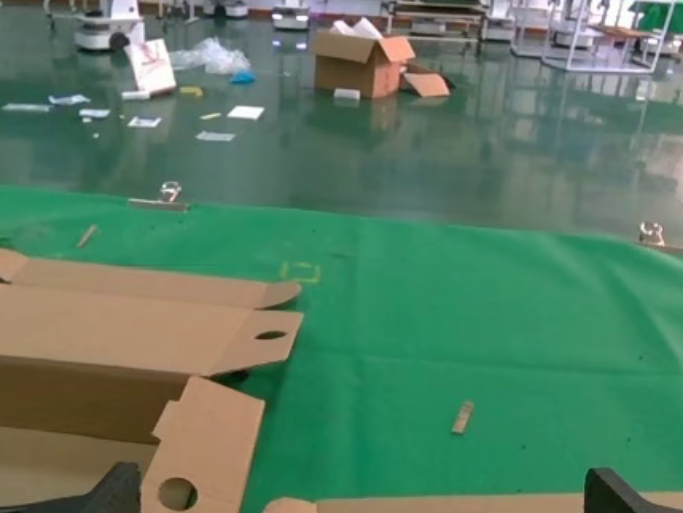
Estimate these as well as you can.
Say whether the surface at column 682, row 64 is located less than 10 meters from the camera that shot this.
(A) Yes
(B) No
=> A
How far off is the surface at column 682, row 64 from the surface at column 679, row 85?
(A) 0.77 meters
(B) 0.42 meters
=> A
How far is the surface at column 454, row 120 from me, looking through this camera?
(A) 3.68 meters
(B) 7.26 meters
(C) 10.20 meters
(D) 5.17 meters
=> A
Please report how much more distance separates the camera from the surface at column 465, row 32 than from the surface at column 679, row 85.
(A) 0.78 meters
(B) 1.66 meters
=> A
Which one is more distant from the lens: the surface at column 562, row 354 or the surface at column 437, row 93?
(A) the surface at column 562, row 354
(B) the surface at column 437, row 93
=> B
